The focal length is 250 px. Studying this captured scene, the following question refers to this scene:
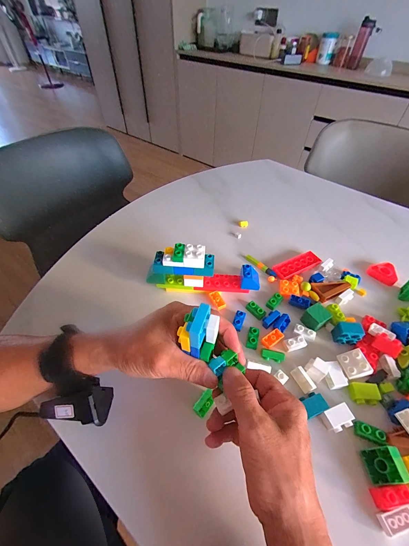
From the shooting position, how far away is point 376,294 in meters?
0.440

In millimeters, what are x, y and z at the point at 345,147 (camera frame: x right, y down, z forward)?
(694, -614, 1209)

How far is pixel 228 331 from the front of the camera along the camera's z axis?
25.8 cm

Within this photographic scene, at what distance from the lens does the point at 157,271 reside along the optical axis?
39.4 centimetres

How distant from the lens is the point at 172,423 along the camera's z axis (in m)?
0.307

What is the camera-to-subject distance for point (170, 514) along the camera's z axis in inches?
10.17

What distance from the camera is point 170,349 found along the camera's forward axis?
9.79 inches

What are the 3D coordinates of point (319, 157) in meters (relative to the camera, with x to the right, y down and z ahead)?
(0.584, -0.585, 1.252)

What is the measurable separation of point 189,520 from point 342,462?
181 millimetres

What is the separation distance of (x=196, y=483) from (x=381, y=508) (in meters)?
0.190

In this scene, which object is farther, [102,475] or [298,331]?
[298,331]

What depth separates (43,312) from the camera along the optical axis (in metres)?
0.402

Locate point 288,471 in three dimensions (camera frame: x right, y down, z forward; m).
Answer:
(0.064, 0.152, 0.189)

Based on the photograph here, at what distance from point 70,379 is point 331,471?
12.28 inches

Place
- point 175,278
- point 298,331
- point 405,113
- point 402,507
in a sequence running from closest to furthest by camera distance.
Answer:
point 402,507 < point 298,331 < point 175,278 < point 405,113

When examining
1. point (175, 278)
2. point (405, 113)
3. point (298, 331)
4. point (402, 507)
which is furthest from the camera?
point (405, 113)

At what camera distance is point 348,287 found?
43.4 cm

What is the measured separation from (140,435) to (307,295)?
0.330 m

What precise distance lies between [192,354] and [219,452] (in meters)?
0.137

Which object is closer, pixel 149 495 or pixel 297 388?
pixel 149 495

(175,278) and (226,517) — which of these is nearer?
(226,517)

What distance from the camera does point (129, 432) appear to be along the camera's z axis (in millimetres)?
299

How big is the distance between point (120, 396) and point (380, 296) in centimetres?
45.2
